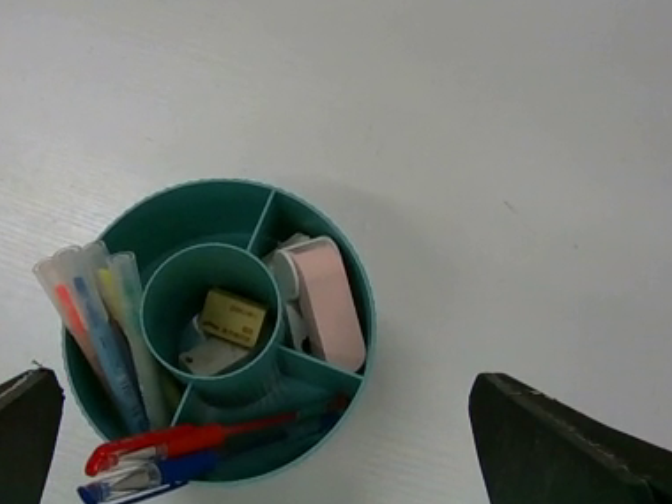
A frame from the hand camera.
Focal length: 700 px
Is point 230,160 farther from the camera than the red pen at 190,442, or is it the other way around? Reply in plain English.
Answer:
Point 230,160 is the more distant one.
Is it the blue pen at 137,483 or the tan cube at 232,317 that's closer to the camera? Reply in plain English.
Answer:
The blue pen, I think.
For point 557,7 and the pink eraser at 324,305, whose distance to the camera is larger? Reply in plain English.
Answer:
It's point 557,7.
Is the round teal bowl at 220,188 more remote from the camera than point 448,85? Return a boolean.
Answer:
false
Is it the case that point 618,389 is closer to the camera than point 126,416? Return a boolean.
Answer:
false
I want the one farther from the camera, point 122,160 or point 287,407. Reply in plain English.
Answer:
It would be point 122,160.
